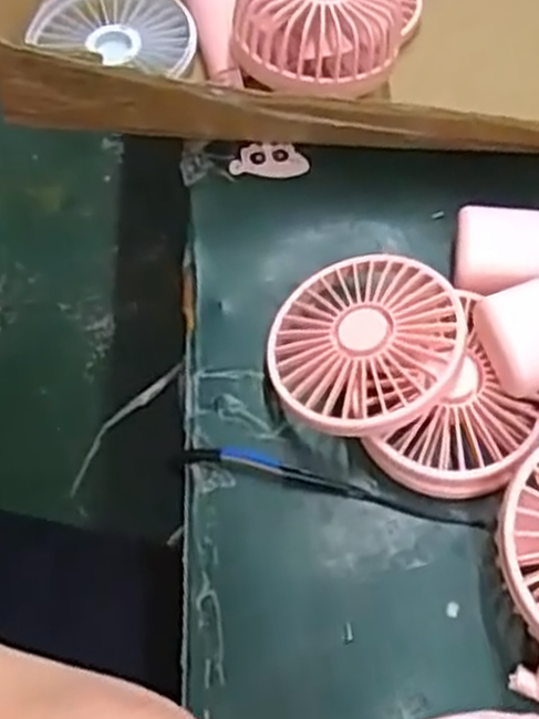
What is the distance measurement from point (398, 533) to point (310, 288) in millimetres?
116

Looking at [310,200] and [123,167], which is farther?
[123,167]

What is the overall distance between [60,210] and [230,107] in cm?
89.7

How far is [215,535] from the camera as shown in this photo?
379 millimetres

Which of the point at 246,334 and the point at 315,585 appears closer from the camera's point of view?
the point at 315,585

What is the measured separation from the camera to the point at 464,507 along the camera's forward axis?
381 mm

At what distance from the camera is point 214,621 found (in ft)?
1.217

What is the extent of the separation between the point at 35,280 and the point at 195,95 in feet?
2.829

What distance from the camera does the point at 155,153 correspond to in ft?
4.170

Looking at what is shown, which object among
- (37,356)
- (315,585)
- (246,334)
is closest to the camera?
(315,585)

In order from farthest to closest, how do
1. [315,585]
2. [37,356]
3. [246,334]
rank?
[37,356] → [246,334] → [315,585]

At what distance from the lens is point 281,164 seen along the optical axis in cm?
45.3

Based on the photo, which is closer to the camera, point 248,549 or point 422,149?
point 248,549

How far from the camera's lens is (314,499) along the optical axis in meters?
0.385

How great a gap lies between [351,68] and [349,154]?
0.158 ft

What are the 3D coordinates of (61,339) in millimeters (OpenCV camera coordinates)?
(-269, -33, 1214)

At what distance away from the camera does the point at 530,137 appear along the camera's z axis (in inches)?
16.46

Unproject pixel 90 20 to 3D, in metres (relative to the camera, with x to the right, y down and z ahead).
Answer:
(-0.101, -0.189, 0.482)

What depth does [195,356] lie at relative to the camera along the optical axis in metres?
0.411

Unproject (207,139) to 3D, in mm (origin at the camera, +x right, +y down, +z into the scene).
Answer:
(-33, -116, 455)

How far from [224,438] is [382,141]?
0.171 metres

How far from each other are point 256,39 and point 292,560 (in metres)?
0.245

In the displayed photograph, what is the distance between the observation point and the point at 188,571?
0.376 meters
